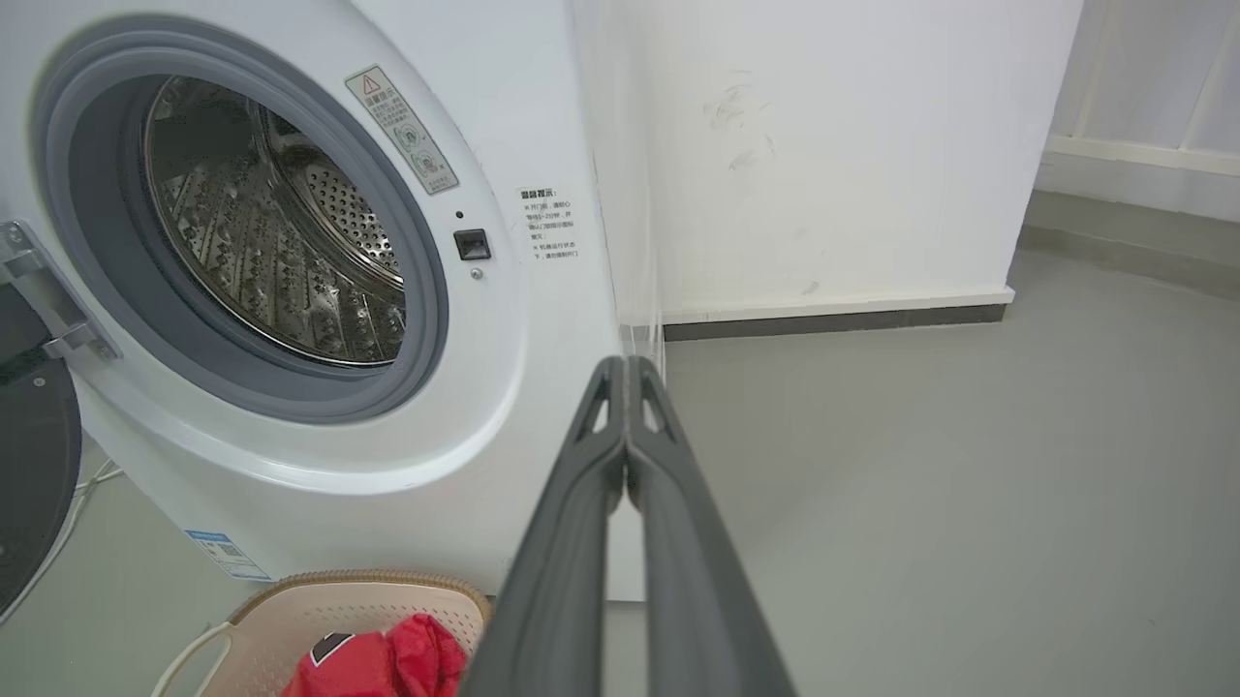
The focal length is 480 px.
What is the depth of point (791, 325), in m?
1.01
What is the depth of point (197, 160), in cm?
52.0
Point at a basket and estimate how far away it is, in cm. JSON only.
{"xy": [291, 605], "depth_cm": 51.4}
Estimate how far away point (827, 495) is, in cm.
68.5
